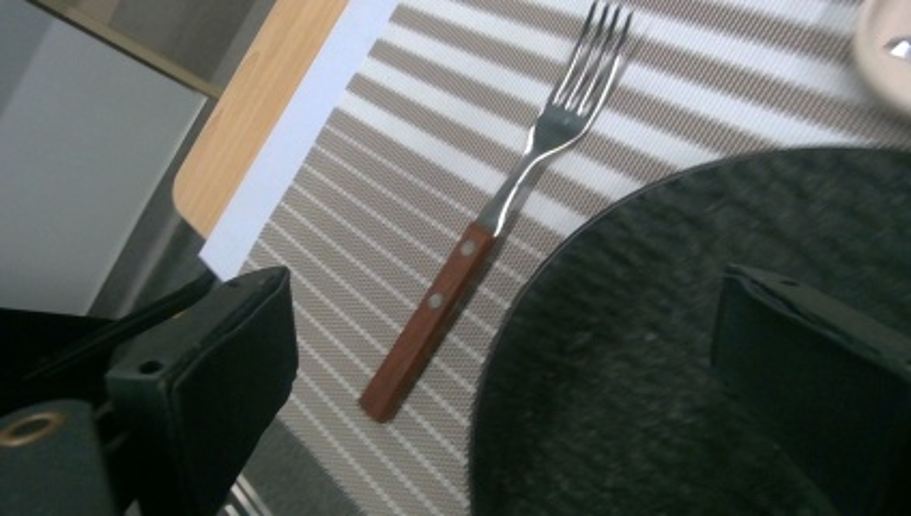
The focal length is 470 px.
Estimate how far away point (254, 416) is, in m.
0.078
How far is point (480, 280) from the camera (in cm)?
20.8
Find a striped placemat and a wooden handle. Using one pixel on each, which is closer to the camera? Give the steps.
Striped placemat: at (742, 80), depth ≈ 17.9 cm
Wooden handle: at (422, 336), depth ≈ 20.5 cm
Compare the depths: 17.9 < 20.5
Closer: striped placemat
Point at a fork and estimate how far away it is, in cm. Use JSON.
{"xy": [583, 89], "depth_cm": 20.6}
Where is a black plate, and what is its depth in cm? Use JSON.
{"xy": [611, 433], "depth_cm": 16.0}
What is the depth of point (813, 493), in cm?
13.8
